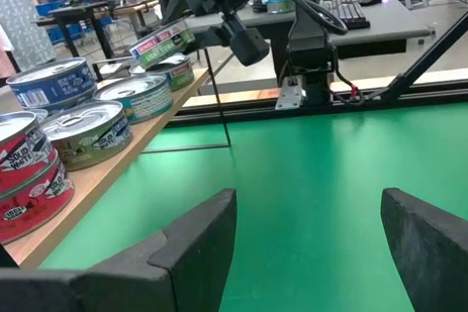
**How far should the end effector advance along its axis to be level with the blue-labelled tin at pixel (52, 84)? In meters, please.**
about 0.262 m

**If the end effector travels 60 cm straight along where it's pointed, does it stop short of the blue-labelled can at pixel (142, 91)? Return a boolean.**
false

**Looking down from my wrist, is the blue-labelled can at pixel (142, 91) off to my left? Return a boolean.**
true

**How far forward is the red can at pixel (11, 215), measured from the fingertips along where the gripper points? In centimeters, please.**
about 8.5 cm

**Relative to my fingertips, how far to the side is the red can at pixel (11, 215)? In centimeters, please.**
18.5 cm left

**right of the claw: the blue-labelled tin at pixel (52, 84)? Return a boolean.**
false

